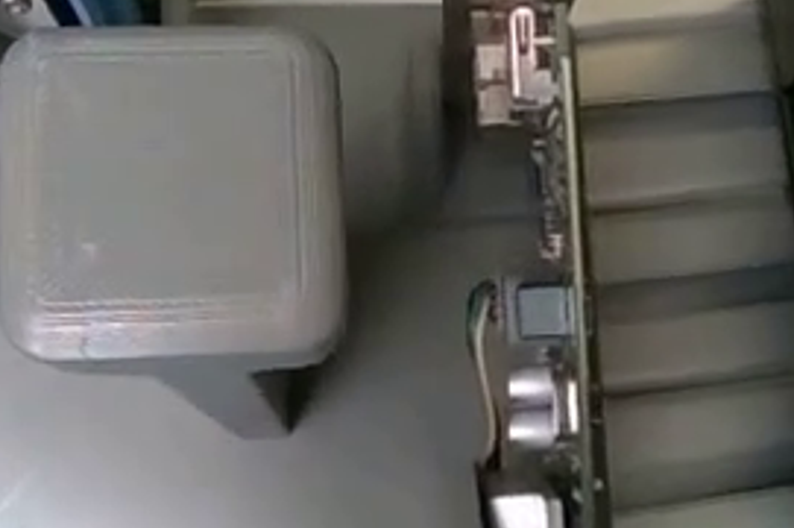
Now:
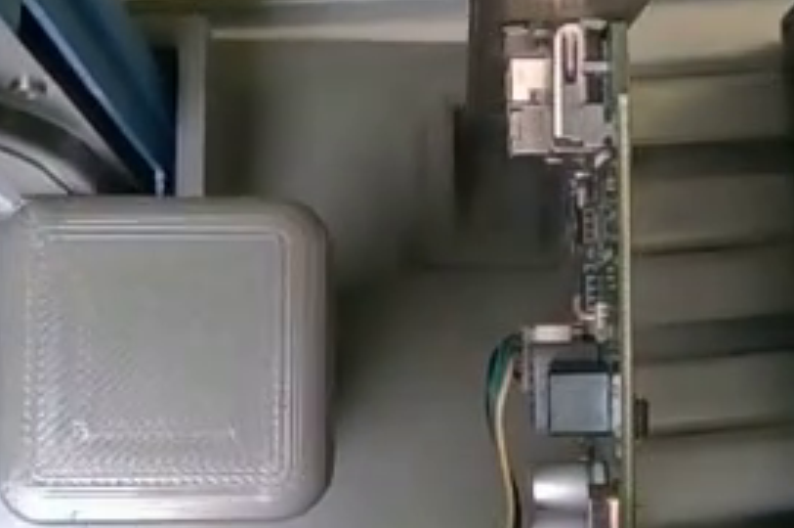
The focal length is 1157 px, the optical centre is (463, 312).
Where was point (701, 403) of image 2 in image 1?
[691, 357]
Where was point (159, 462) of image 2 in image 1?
[169, 281]
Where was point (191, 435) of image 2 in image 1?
[202, 252]
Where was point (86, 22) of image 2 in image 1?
out of view
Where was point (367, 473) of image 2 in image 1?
[362, 435]
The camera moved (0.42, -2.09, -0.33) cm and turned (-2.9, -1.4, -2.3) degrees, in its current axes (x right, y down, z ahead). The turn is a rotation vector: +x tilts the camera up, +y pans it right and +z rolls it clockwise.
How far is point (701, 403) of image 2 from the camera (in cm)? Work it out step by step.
Match in image 1: (691, 357)
Lens distortion: small
Corrected for the turn = (691, 357) rotated by (2.9, 1.4, 2.3) degrees = (719, 308)
Shift in y = 308 - 403 = -95 px
Pixels from centre = 308 - 312 = -4 px
Depth = (focal length * move down - pixels from centre * move ahead) / shift = (1157 * (-2.09) - (-4) * (-0.33)) / (-95) = (-2418.13 - 1.32) / (-95) = -2419.45 / (-95) = 25.5 cm
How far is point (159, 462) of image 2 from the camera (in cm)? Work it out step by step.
Match in image 1: (169, 281)
Lens distortion: small
Corrected for the turn = (169, 281) rotated by (2.9, 1.4, 2.3) degrees = (201, 211)
Shift in y = 211 - 462 = -251 px
Pixels from centre = 211 - 312 = -101 px
Depth = (focal length * move down - pixels from centre * move ahead) / shift = (1157 * (-2.09) - (-101) * (-0.33)) / (-251) = (-2418.13 - 33.33) / (-251) = -2451.46 / (-251) = 9.8 cm
